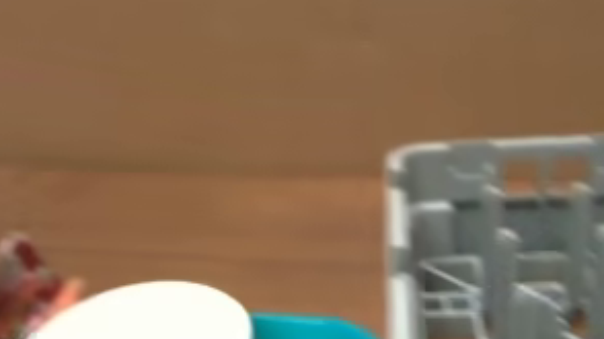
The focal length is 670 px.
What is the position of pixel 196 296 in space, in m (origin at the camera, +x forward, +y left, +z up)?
(0.403, 0.061, -0.075)

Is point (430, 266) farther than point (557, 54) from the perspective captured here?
No

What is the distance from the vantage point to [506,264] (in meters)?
0.40

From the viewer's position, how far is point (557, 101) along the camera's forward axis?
582 millimetres

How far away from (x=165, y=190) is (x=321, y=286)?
24.9 cm

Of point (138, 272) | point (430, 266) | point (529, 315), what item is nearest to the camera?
point (529, 315)

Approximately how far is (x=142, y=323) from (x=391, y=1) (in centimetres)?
35.2

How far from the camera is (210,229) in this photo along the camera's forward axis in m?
0.59

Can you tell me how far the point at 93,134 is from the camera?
0.74 m

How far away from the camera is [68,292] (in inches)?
18.26

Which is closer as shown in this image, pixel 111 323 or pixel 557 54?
pixel 111 323

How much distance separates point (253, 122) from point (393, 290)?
40.2cm

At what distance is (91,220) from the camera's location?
63.0cm

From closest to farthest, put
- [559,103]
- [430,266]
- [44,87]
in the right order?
[430,266] → [559,103] → [44,87]

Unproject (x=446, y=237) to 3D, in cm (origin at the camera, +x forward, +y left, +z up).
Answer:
(46.0, -10.1, -4.7)

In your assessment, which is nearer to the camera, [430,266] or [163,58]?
[430,266]

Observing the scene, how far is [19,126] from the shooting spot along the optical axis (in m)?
0.76

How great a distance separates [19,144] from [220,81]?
0.876 ft

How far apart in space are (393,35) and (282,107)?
0.13 meters

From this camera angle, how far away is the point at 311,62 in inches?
24.79

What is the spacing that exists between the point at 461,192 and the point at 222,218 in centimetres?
23.9

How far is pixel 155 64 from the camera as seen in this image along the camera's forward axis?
2.221 ft

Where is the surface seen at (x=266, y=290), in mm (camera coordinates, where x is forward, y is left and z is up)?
(492, 25, -88)
